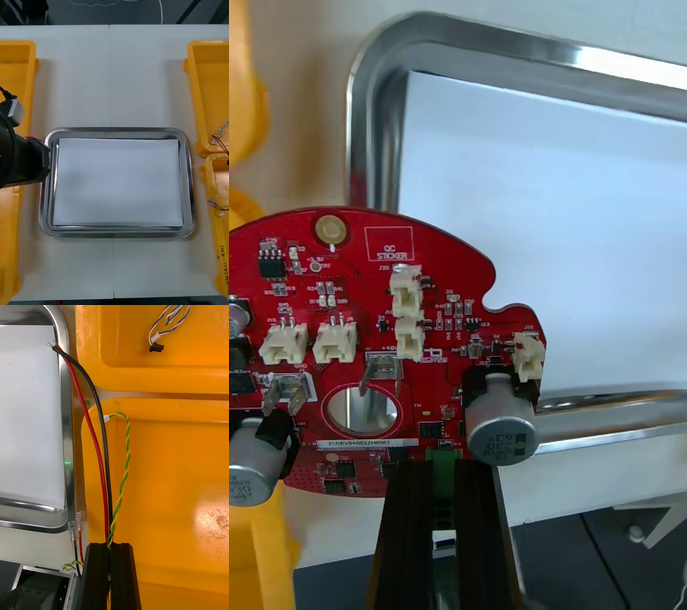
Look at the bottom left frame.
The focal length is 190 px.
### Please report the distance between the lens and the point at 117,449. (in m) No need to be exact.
0.22 metres

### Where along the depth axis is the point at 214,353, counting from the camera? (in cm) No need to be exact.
17 centimetres

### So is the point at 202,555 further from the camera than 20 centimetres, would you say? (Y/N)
Y

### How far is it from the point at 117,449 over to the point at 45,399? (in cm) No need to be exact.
10 centimetres

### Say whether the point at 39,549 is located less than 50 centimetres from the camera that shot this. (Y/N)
Y

